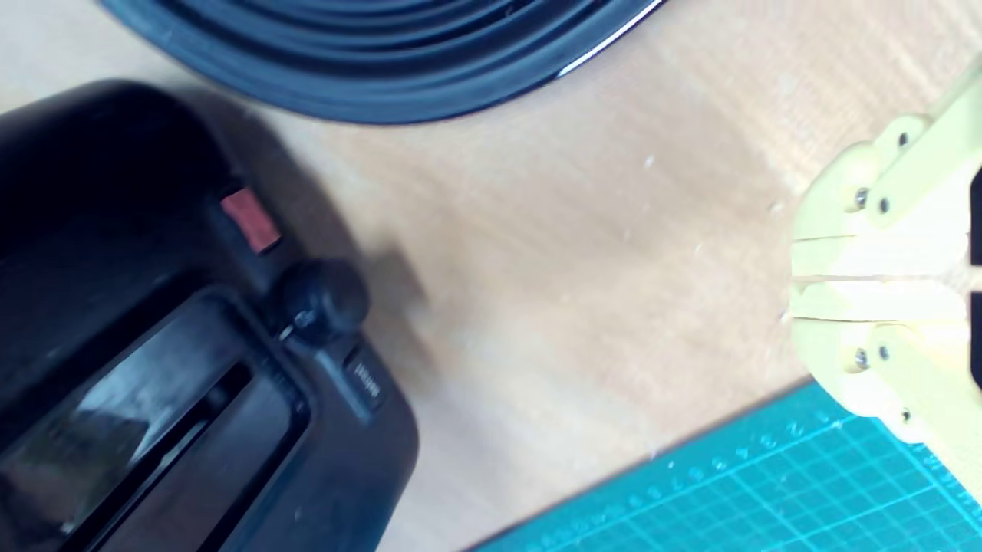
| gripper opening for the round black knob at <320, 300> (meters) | 0.038 |
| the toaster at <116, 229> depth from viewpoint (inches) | 7.9 |
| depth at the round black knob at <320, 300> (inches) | 9.5 |
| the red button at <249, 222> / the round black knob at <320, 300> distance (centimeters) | 4.5 |
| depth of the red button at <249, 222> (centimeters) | 24.3 |
